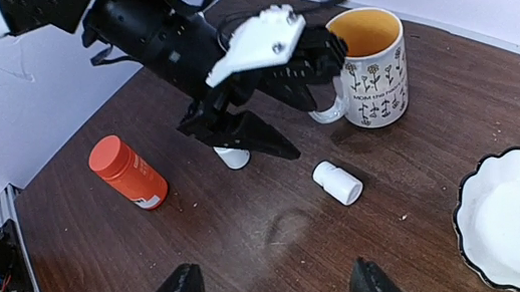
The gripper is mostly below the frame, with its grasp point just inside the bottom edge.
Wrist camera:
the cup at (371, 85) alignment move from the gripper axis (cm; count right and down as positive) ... +10.1, +3.9
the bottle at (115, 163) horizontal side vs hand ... left
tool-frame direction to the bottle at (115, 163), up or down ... down
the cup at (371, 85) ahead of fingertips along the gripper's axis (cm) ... 25.6
